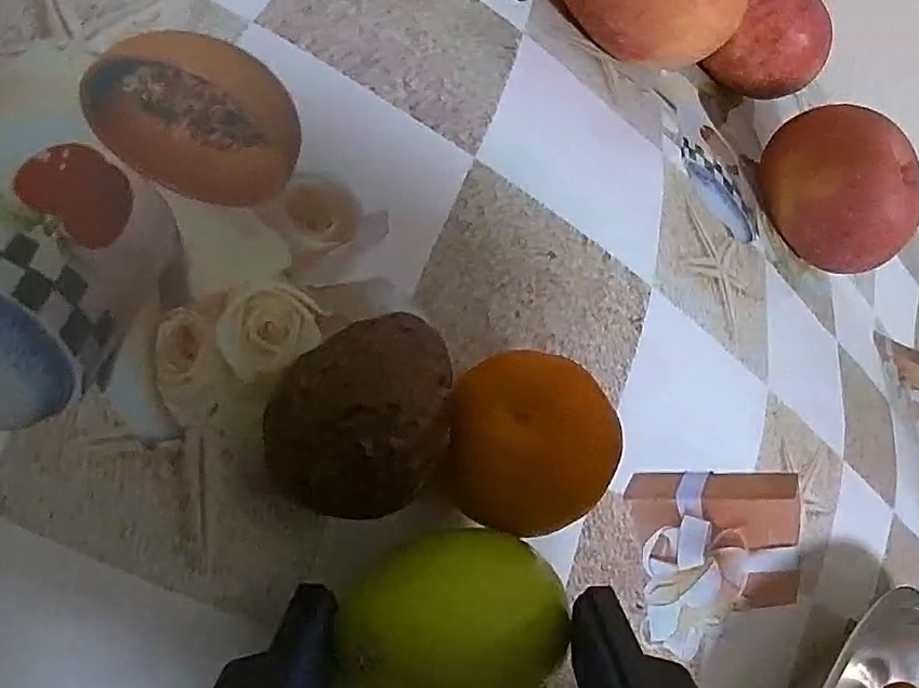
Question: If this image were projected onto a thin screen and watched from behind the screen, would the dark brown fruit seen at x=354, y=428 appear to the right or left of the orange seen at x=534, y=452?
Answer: right

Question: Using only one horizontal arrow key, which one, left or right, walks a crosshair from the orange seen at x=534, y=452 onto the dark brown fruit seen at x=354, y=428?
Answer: left

